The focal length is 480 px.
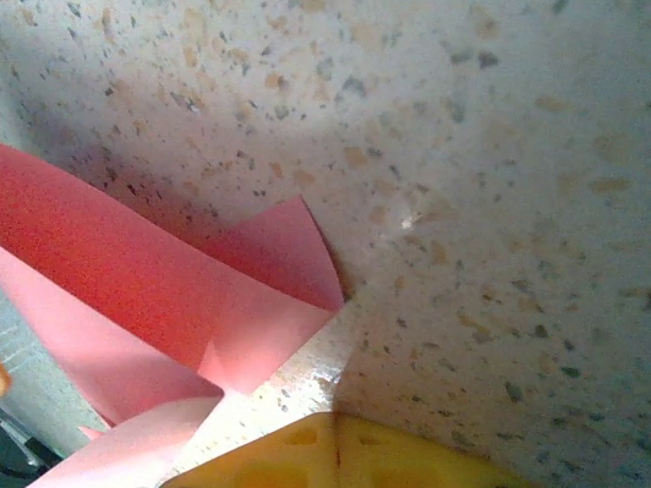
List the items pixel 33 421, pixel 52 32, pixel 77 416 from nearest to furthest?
pixel 52 32, pixel 77 416, pixel 33 421

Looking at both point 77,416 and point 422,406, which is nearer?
point 422,406

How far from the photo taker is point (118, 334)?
0.070m

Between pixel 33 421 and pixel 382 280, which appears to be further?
pixel 33 421

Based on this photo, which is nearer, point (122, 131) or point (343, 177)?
point (343, 177)

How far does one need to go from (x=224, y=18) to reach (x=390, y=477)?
6.7cm

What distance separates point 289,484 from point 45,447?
0.523m

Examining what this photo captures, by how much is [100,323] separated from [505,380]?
0.057m

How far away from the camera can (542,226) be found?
0.046 metres

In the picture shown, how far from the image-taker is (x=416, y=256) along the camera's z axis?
5.8 cm

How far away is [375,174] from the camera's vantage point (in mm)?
55

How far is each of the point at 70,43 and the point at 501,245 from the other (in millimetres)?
75

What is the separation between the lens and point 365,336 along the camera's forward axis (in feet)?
0.236

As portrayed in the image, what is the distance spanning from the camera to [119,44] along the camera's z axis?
0.072m

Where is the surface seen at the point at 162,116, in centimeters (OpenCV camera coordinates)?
(-2.5, -2.0, 7.5)

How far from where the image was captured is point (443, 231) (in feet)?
0.176

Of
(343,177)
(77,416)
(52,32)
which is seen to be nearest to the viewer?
(343,177)

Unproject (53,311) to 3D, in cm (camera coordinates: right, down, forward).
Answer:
(-4.3, 1.1, 7.6)

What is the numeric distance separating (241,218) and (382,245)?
26 millimetres

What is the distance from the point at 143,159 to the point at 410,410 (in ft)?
0.202

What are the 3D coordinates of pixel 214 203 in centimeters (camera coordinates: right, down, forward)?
(-1.8, -0.6, 7.8)

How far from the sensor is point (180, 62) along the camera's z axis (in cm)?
6.6

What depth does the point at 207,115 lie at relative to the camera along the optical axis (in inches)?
2.68
